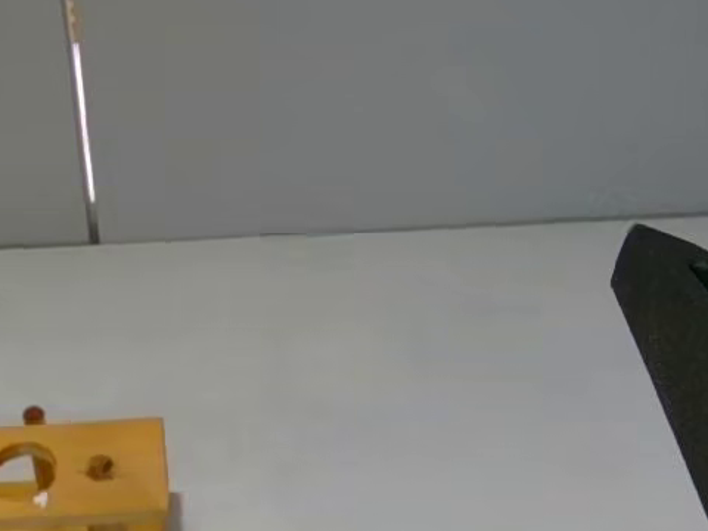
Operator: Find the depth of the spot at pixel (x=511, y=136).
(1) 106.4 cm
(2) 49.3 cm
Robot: 2
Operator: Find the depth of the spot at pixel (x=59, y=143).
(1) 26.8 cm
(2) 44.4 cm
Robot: 2
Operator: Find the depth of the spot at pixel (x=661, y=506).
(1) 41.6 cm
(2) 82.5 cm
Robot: 1
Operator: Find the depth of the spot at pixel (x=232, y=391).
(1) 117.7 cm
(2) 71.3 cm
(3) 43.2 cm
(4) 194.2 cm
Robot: 3
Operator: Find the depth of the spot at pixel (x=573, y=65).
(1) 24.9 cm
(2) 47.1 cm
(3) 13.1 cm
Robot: 2
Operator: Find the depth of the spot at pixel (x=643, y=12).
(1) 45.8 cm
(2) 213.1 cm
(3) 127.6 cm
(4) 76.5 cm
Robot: 1
